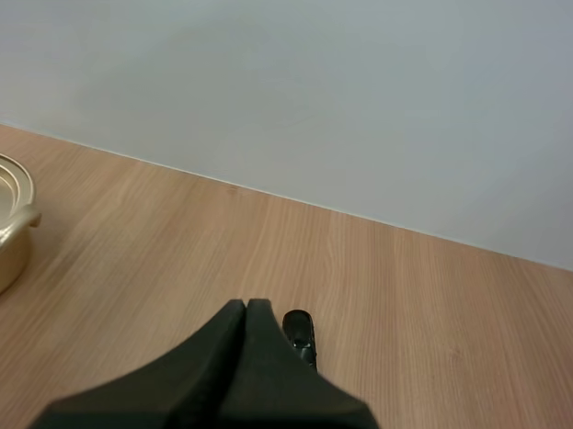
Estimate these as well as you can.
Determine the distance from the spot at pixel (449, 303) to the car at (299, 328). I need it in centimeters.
18.5 cm.

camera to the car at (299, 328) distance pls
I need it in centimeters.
31.5 cm.

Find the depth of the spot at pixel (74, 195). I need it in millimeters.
412 mm.

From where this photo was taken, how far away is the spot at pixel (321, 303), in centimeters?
36.3 cm.

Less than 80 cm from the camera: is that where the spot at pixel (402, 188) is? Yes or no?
Yes.

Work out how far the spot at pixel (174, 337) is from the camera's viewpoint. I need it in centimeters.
31.0 cm.

